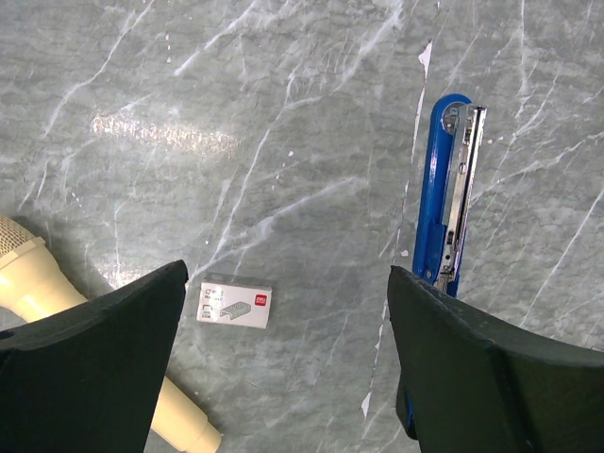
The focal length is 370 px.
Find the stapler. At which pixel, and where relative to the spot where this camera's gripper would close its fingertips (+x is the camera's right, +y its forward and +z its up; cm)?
(442, 188), offset (12.1, 15.2, 5.1)

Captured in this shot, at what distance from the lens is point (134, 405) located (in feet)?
0.341

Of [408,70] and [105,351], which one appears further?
[408,70]

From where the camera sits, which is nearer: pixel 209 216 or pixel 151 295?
pixel 151 295

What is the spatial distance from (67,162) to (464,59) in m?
0.322

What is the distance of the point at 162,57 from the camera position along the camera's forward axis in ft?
0.876

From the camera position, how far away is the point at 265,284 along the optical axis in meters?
0.300

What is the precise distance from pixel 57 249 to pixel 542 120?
1.352 ft

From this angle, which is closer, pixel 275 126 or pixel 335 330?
pixel 275 126

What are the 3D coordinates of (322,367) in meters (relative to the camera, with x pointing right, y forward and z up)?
(0.019, 0.317, -0.119)

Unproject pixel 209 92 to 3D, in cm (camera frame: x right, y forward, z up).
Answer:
(-6.9, 27.5, 10.2)

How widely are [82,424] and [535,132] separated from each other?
0.374 m

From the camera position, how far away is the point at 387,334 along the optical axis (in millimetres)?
323

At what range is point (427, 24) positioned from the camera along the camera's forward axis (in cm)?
29.5

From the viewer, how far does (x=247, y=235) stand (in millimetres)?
293

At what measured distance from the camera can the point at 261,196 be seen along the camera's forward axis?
0.955 ft

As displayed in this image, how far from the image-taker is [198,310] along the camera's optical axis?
0.279 metres

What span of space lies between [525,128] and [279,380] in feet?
1.001
